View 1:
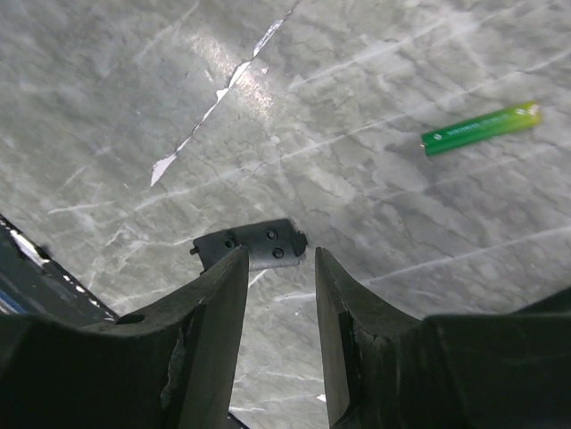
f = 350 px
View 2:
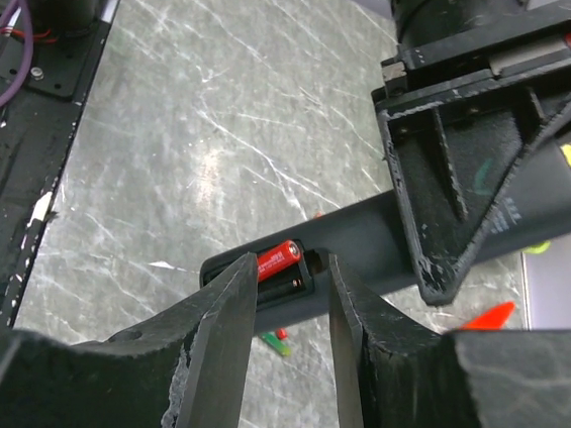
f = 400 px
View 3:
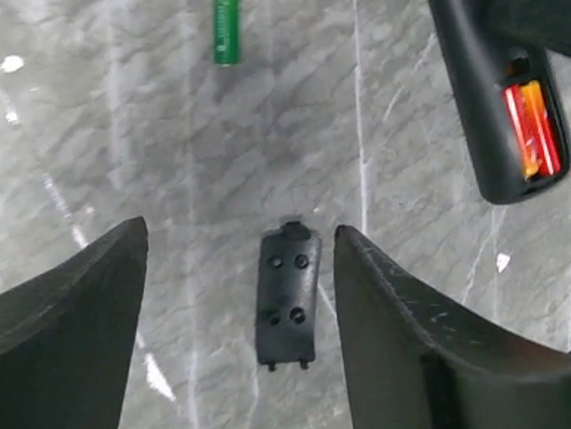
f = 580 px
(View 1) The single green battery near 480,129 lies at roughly 14cm from the camera.
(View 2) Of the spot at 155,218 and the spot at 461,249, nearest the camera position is the spot at 461,249.
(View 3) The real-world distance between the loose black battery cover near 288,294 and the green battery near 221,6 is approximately 12cm.
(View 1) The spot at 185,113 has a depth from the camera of 18cm.
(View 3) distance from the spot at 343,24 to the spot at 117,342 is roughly 17cm
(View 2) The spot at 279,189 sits 52cm from the camera.
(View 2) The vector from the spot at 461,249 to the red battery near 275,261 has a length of 8cm.
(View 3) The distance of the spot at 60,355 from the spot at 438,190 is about 22cm.
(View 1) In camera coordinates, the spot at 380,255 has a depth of 18cm.
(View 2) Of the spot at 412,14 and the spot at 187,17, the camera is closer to the spot at 412,14.
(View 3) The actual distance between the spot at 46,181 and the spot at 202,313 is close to 8cm.
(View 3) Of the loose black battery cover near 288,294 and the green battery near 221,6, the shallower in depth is the green battery.
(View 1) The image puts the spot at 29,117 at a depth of 20cm.
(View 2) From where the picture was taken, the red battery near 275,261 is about 19cm away.
